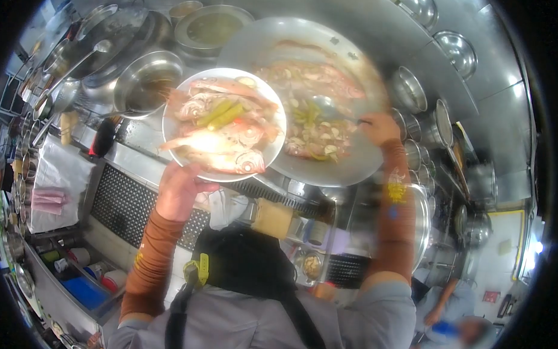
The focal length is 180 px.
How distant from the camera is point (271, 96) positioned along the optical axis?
1.135ft

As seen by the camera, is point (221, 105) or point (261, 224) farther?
point (261, 224)

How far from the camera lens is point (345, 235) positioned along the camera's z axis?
26.11 inches

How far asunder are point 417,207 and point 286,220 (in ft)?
1.852

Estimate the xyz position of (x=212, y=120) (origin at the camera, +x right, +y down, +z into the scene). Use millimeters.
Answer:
(-100, -83, 258)

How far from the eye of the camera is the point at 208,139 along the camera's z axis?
0.883 ft

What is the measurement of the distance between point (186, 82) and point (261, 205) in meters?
0.407

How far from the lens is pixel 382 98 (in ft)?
1.778

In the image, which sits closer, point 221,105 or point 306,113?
point 221,105

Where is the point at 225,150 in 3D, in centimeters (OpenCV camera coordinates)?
(-8.7, -4.0, 29.2)

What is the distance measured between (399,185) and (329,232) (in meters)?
0.354

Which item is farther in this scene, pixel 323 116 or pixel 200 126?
pixel 323 116

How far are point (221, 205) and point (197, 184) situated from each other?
20.3 centimetres

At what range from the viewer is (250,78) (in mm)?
337

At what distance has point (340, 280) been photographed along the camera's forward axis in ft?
5.180

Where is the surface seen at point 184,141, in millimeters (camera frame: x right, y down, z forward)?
(-147, -52, 259)

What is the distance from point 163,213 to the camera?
234mm

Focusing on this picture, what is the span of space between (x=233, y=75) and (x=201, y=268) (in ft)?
1.300

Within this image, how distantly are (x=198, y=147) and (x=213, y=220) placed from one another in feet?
0.981

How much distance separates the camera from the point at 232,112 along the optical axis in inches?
10.49

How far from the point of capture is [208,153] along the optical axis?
29.1 cm
